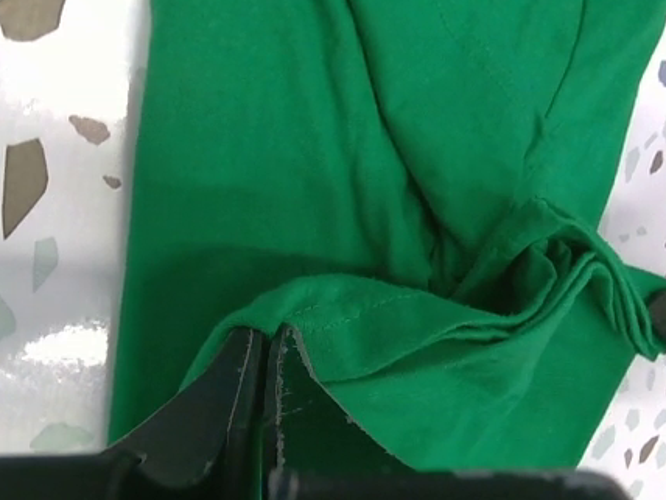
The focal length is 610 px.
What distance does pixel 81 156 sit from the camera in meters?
0.163

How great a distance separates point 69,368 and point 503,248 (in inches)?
5.68

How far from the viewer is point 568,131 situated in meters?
0.245

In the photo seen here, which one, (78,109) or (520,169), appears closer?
(78,109)

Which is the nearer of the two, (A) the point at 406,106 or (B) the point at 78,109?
(B) the point at 78,109

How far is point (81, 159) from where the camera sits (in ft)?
0.534

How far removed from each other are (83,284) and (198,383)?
8.6cm

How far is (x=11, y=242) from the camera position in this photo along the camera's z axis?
0.518 ft

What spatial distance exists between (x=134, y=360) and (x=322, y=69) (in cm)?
10.6

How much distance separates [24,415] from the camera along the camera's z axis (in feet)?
0.558

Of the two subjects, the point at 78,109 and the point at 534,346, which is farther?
the point at 534,346

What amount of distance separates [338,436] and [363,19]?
5.70 inches

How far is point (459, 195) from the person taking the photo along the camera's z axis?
213 mm

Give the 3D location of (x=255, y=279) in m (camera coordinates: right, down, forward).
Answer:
(-0.024, 0.009, 0.192)

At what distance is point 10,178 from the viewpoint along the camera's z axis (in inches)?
6.07

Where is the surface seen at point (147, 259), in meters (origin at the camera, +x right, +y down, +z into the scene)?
(-0.054, 0.003, 0.174)

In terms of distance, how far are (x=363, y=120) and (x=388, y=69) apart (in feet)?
0.060

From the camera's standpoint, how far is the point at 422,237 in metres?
0.222

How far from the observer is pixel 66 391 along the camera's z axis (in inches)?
6.90

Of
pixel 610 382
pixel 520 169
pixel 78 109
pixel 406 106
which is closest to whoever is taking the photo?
pixel 78 109

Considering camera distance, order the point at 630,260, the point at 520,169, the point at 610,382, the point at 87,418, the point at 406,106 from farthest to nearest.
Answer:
the point at 630,260
the point at 610,382
the point at 520,169
the point at 406,106
the point at 87,418

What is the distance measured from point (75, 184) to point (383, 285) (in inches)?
3.82

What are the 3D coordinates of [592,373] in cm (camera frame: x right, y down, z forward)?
(10.4, 4.9, 24.9)
